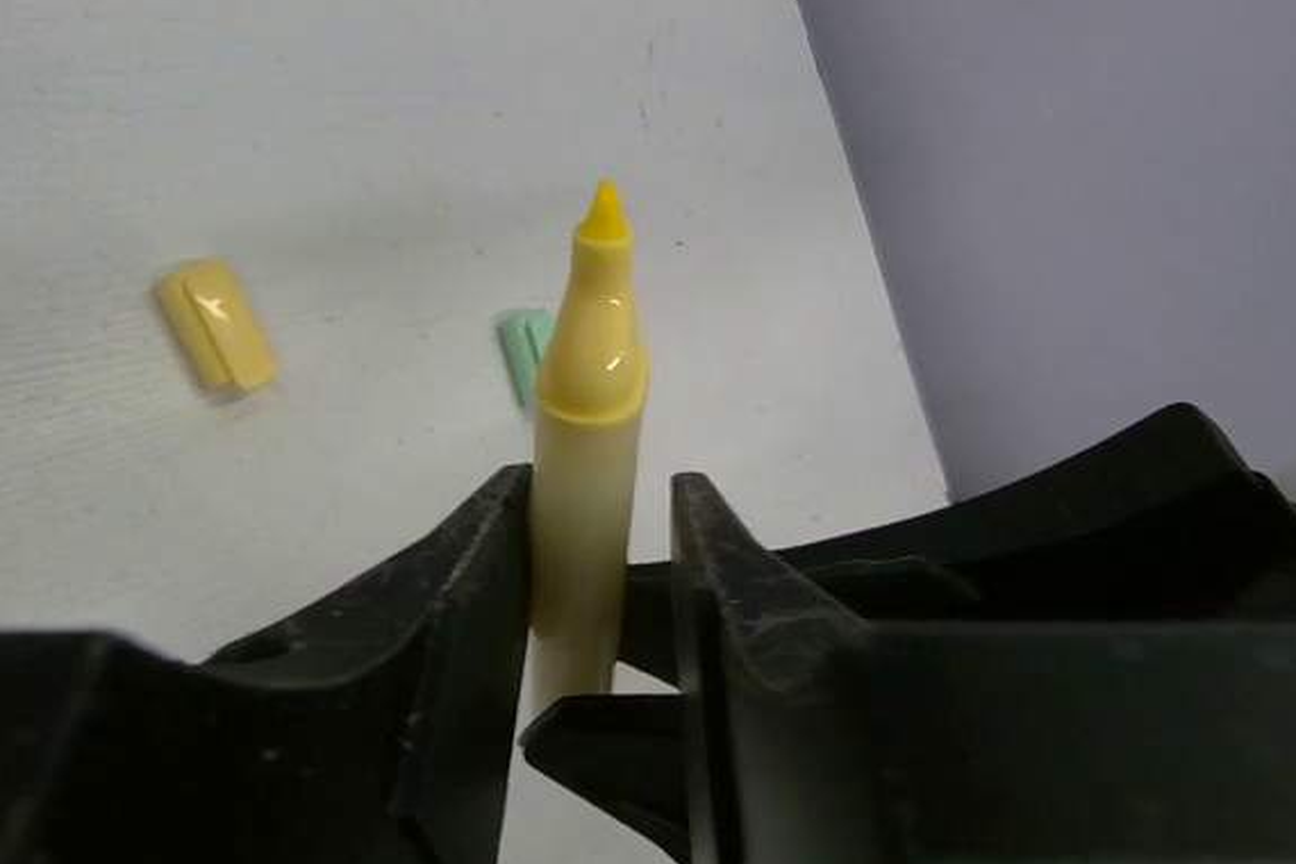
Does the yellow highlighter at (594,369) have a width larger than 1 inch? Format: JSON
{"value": false}
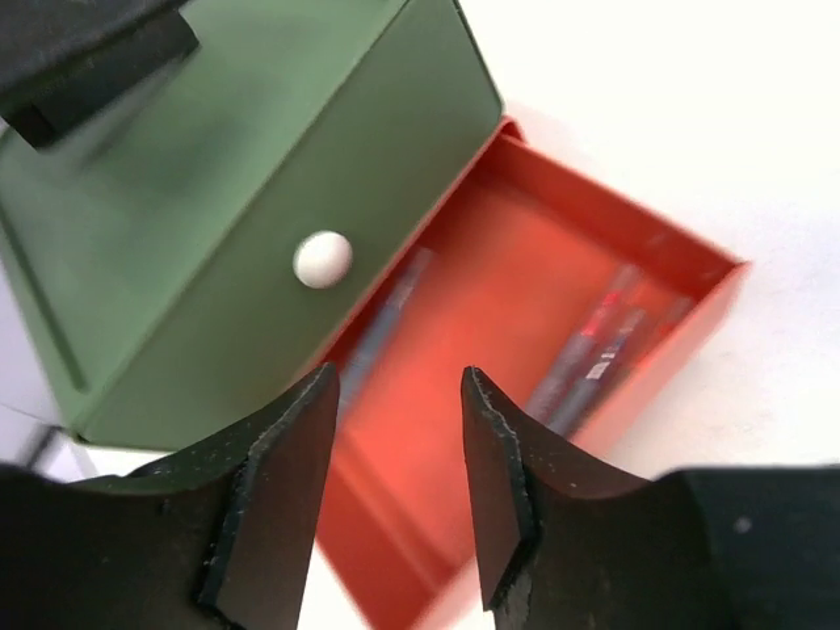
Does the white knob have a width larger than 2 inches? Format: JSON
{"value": false}
